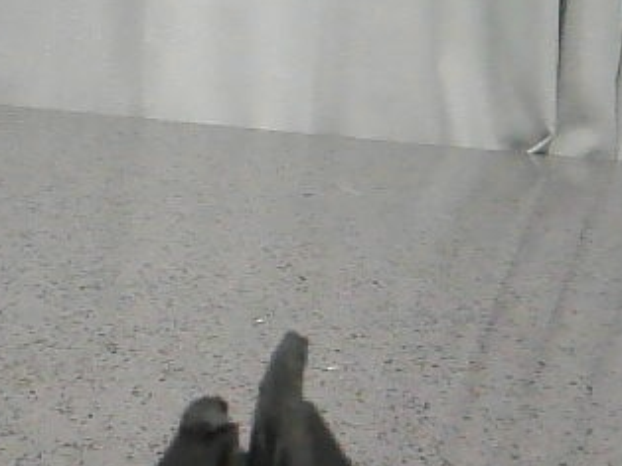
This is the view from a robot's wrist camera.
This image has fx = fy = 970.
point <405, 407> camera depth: 14.1 in.
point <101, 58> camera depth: 29.9 in.
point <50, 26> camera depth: 29.4 in.
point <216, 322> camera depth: 16.2 in.
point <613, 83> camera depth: 31.9 in.
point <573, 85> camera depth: 31.7 in.
